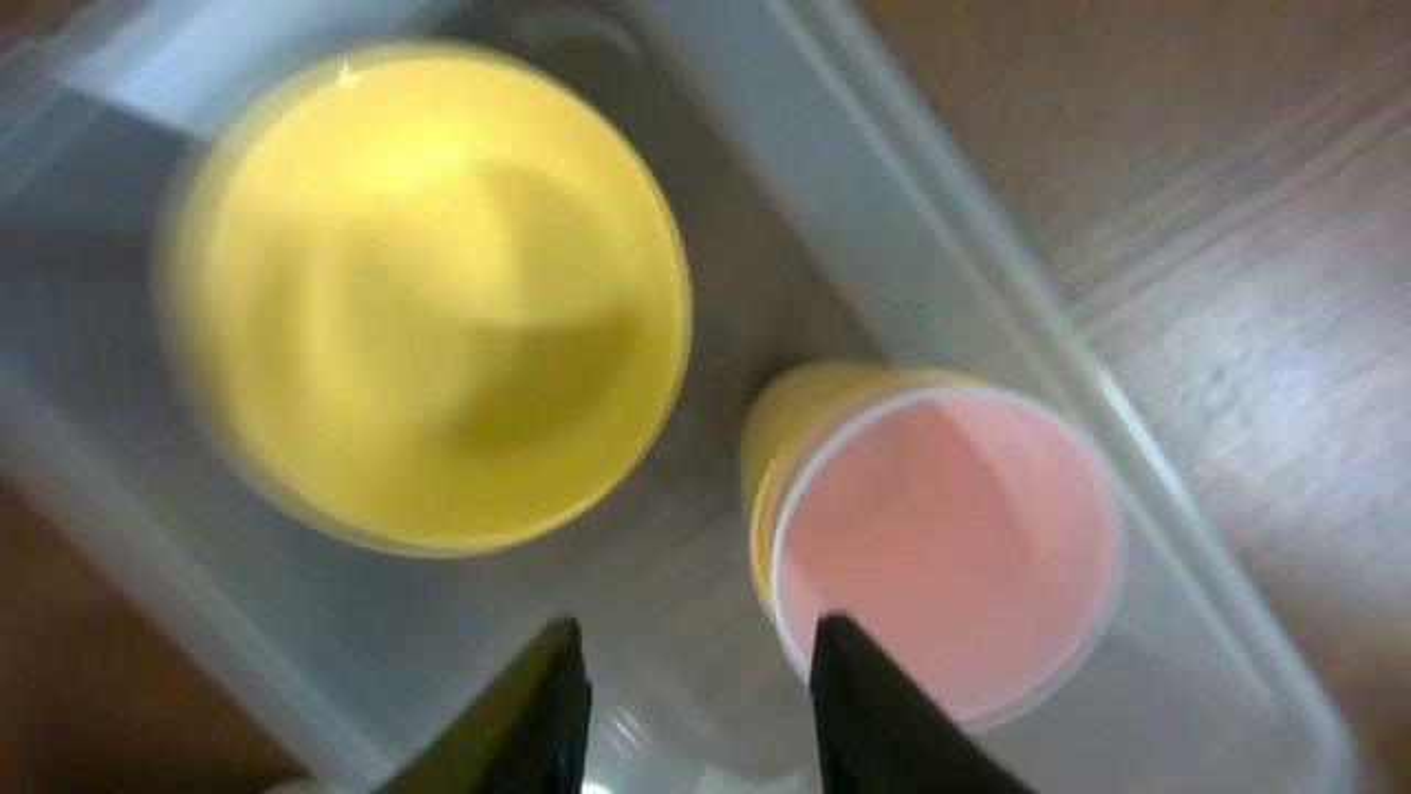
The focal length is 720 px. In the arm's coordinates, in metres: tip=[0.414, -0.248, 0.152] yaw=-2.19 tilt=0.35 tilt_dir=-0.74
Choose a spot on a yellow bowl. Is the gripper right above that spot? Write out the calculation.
Yellow bowl: pixel (424, 287)
Going straight down, the gripper lands at: (685, 445)
Error right in the image ≈ -0.080 m
Error up in the image ≈ 0.054 m
Image right, in the arm's axes = (cos(yaw), sin(yaw)) = (cos(-2.19), sin(-2.19)) = (-0.580, -0.814)
Image up, in the arm's axes = (-sin(yaw), cos(yaw)) = (0.814, -0.580)
Move = error right × image right + error up × image up = -0.080 × (-0.580, -0.814) + 0.054 × (0.814, -0.580) = (0.090, 0.034) m
New position = tip + move = (0.414, -0.248) + (0.090, 0.034) = (0.504, -0.214) m
Length of the move = √(0.090² + 0.034²) = 0.096 m
Lined up (within 0.02 m)? 0.096 ≥ 0.02, so no
